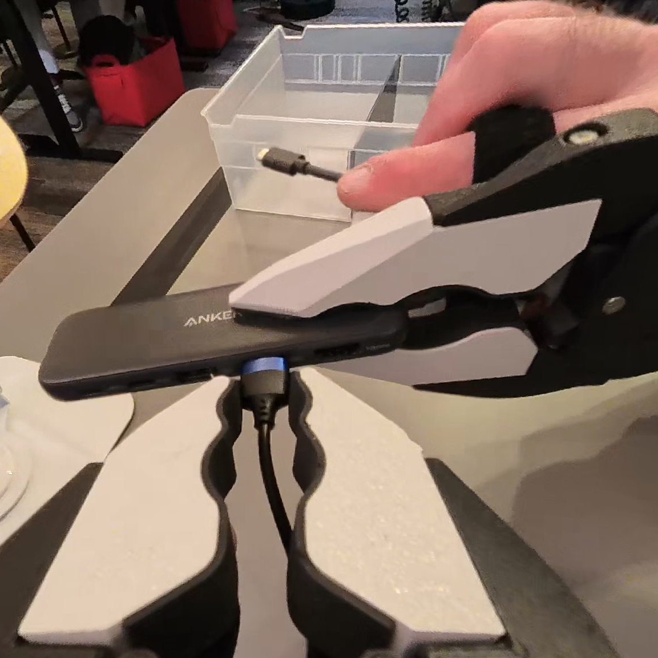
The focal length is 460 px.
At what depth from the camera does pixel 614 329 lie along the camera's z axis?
0.525 feet

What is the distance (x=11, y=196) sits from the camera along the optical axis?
0.872 feet

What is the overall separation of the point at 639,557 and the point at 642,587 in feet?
0.057

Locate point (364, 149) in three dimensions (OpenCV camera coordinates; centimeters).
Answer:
(2.3, -14.8, 44.7)

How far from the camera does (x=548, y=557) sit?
0.899 feet

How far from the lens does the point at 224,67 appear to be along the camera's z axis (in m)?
3.055

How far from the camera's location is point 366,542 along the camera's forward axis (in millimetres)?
72

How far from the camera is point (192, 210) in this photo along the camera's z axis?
0.535 meters

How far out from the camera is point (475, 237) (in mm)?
135

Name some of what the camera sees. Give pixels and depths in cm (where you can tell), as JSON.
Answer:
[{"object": "clear plastic bin", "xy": [248, 105]}, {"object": "dark grey USB hub", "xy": [141, 336], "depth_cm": 14.5}]

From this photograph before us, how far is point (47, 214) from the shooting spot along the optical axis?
203.5 cm

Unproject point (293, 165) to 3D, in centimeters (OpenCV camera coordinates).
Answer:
(-3.8, -13.4, 43.2)
